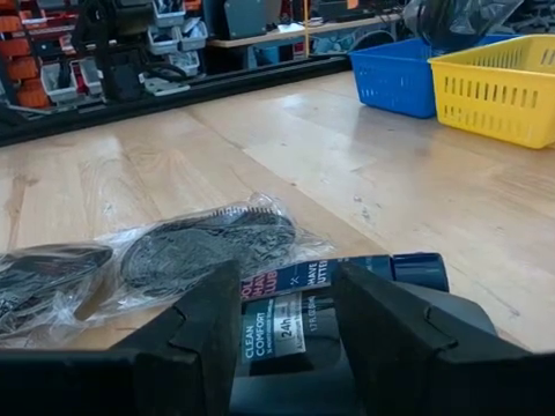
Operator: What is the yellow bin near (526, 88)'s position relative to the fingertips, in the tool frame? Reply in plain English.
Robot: The fingertips will meet the yellow bin after a gripper-frame move of 7.1 inches right, 1.8 inches up and 7.0 inches forward.
